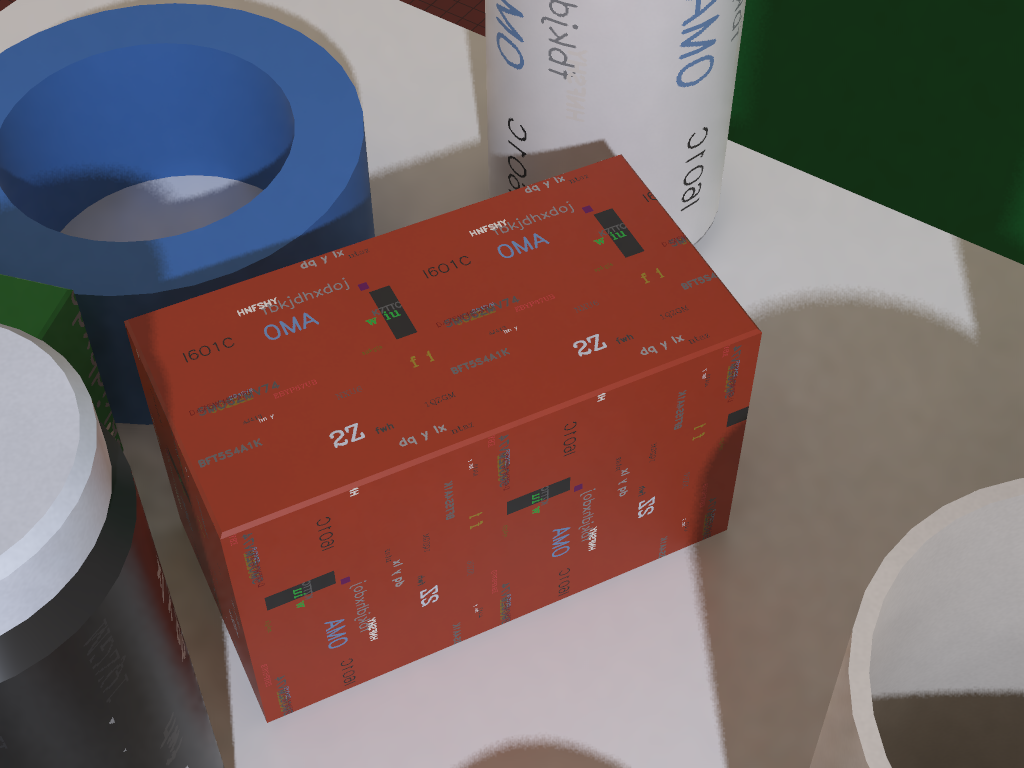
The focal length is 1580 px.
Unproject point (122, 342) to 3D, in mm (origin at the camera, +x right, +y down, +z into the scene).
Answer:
(-94, -10, 378)

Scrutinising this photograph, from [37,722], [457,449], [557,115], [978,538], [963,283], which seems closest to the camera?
[37,722]

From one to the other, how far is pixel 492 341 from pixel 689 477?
0.062 m

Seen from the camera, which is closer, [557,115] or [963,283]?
[557,115]

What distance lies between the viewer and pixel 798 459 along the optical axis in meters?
0.395

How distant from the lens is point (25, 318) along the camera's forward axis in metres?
0.345

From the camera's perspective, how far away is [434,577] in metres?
0.336

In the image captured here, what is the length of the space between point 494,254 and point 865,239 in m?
0.149

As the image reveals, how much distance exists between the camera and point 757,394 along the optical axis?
40.9 cm

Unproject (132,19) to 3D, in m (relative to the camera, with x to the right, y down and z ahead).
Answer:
(-0.104, -0.100, 0.433)

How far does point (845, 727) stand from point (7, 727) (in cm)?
12.3

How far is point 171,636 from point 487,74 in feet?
0.659

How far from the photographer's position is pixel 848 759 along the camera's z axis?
0.756ft

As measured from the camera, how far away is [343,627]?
0.334 meters

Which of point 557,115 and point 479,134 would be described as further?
point 479,134

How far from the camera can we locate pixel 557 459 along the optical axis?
32.5 cm

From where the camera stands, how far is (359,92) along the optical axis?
0.487 metres
